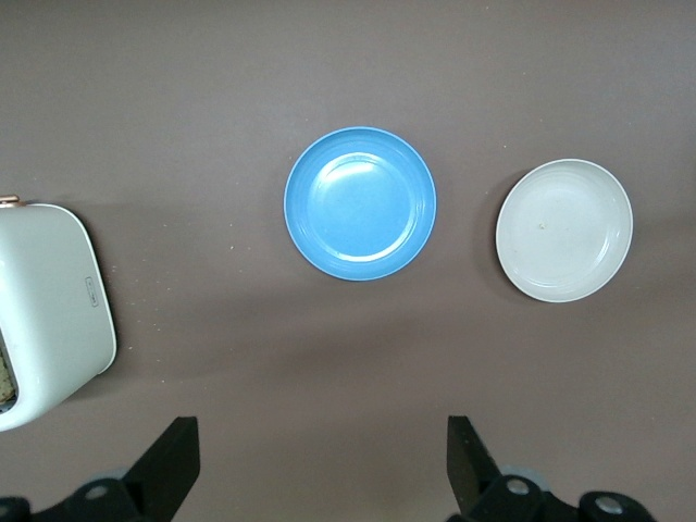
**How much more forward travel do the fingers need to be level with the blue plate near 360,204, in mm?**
409 millimetres

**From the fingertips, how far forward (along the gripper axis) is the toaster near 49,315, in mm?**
268 millimetres

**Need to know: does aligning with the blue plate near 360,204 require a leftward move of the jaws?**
No

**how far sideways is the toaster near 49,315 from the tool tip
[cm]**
Left: 30.3 centimetres

